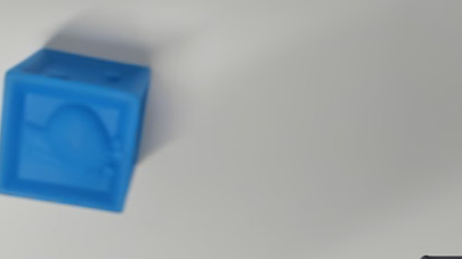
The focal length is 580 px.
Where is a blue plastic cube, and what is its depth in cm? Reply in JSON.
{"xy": [73, 107], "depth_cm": 23.4}
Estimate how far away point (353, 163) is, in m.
0.29
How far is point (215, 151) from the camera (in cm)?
29.2
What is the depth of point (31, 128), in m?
0.24
